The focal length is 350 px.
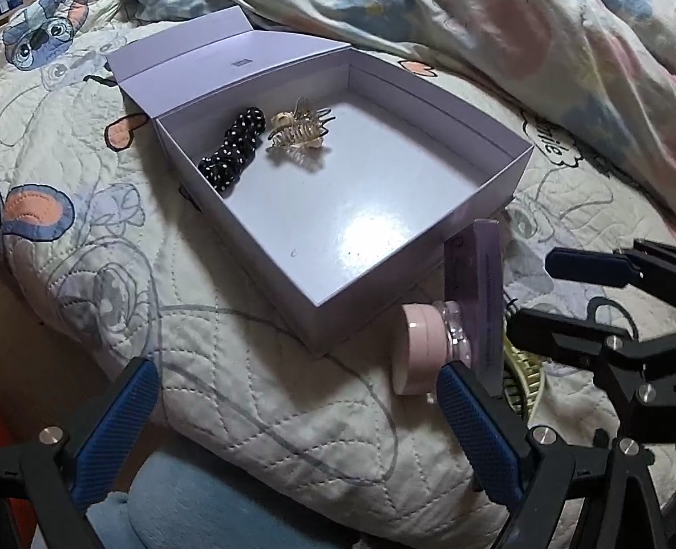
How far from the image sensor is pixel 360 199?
0.27 meters

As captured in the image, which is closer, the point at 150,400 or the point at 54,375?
the point at 150,400

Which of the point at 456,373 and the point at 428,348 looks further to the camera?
the point at 428,348

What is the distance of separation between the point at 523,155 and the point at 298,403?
0.23 meters

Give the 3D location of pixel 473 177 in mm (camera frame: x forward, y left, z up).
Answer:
(287, -122, 84)

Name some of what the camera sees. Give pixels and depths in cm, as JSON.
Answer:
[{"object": "black scrunchie", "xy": [234, 149], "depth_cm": 26.8}, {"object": "rumpled floral duvet", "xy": [495, 7], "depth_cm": 34.6}]

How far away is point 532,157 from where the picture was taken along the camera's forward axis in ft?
1.12

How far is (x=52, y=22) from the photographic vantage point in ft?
1.26

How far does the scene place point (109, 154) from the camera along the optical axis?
27.4cm

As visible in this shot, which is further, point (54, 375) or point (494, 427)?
point (54, 375)

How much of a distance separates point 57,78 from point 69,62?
0.214ft

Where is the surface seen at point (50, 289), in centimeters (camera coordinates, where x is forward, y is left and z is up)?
(19.3, 20.8, -1.4)

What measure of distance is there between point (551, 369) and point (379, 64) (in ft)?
1.03

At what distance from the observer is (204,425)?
0.555 feet

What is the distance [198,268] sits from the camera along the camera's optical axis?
0.21m

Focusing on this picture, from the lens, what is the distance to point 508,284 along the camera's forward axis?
0.801ft

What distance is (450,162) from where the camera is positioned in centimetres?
29.7

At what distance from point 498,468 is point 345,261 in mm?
178
